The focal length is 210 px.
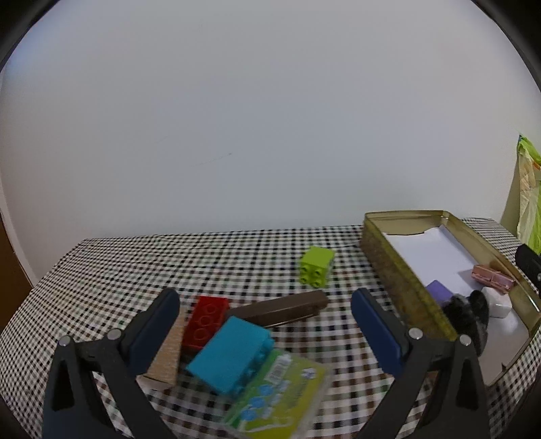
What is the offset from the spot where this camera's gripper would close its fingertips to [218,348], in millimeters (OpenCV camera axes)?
(-34, 53, 1)

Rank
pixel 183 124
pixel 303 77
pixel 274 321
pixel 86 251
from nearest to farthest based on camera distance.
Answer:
1. pixel 274 321
2. pixel 303 77
3. pixel 183 124
4. pixel 86 251

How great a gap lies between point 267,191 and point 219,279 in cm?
16.6

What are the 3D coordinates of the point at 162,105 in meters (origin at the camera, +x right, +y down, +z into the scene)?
(-0.176, -0.207, 0.278)

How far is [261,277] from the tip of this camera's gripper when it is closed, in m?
0.133

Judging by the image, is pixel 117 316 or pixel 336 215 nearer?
pixel 117 316

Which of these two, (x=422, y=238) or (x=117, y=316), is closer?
(x=117, y=316)

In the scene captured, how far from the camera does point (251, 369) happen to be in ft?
0.386

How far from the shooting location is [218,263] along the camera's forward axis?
0.290m

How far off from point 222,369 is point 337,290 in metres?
0.158

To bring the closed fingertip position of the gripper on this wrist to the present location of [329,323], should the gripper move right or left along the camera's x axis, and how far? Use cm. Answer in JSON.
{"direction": "right", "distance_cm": 6.4}

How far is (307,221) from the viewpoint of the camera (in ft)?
1.204

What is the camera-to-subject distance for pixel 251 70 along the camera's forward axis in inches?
9.92

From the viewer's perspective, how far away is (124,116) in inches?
11.10

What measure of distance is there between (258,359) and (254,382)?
0.018m

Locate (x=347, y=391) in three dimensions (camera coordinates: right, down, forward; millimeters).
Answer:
(65, 131, 118)

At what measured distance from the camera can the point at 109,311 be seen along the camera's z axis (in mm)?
202

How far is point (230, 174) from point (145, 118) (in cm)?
19.2

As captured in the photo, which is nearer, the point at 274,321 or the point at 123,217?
the point at 274,321

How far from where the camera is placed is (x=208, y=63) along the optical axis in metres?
0.244

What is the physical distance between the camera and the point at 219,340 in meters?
0.138

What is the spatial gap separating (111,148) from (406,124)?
0.558 meters

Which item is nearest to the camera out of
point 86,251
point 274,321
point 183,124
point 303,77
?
point 274,321

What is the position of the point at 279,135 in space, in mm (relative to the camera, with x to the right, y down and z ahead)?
(21, -143, 303)

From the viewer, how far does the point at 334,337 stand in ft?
0.557

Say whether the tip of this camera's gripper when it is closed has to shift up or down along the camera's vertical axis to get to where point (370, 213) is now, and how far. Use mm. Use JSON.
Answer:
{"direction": "up", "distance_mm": 55}

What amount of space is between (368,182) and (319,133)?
122 mm
